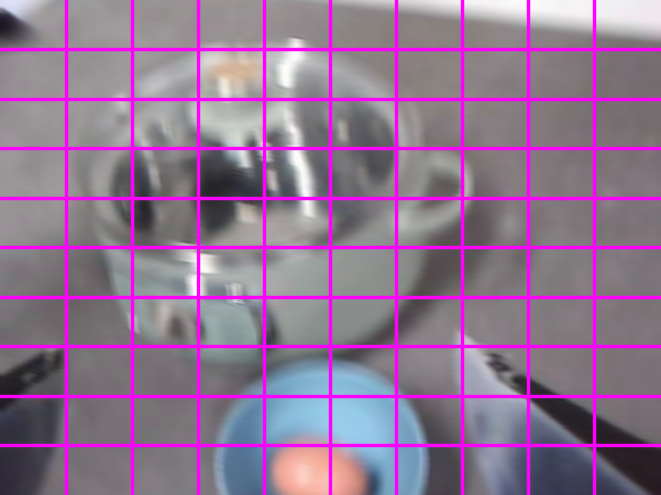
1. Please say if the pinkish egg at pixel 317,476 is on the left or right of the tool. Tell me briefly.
Should be right.
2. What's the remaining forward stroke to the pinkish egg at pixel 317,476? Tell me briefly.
Approximately 20.3 cm.
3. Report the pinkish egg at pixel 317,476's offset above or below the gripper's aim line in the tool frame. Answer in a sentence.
The pinkish egg at pixel 317,476 is 20.3 cm down.
